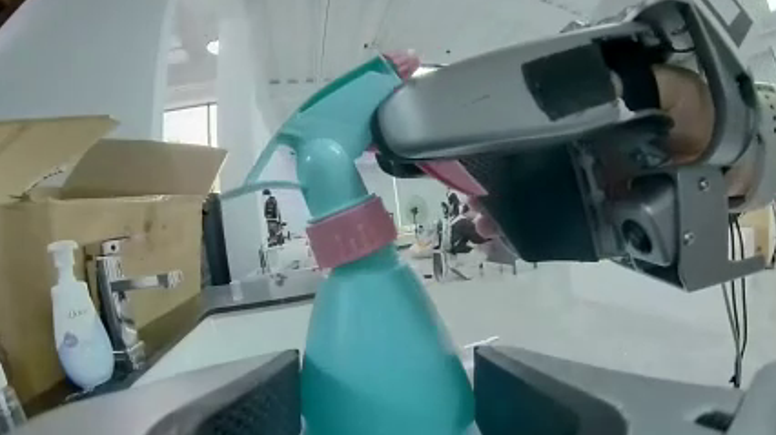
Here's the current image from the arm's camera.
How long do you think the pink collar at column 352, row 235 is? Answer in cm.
3.3 centimetres
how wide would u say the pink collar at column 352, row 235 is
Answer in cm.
1.9 centimetres
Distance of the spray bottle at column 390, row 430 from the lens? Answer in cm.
8.5 centimetres
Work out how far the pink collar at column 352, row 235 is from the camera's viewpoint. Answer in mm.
102 millimetres
